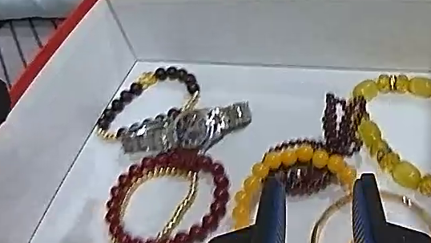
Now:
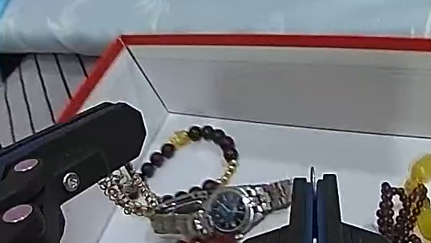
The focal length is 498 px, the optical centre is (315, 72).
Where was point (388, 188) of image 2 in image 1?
[331, 98]
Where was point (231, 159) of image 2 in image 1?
[194, 92]
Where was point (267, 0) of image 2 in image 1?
out of view
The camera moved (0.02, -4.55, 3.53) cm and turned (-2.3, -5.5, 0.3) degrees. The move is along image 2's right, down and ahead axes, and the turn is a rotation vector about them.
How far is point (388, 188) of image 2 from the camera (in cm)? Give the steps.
In image 1: (331, 98)
Lens distortion: small
Corrected for the turn = (331, 98) rotated by (2.3, 5.5, -0.3) degrees = (379, 78)
Shift in y = 78 - 188 = -110 px
Pixels from centre = 78 - 72 = 6 px
Depth = (focal length · move down - pixels from centre · move ahead) / shift = (498 · (-4.55) - 6 · 3.53) / (-110) = (-2265.9 - 21.18) / (-110) = -2287.08 / (-110) = 20.8 cm
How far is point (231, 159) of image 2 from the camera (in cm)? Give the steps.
In image 1: (194, 92)
Lens distortion: small
Corrected for the turn = (194, 92) rotated by (2.3, 5.5, -0.3) degrees = (244, 72)
Shift in y = 72 - 159 = -87 px
Pixels from centre = 72 - 72 = 0 px
Depth = (focal length · move down - pixels from centre · move ahead) / shift = (498 · (-4.55) - 0 · 3.53) / (-87) = (-2265.9 - 0) / (-87) = -2265.9 / (-87) = 26.0 cm
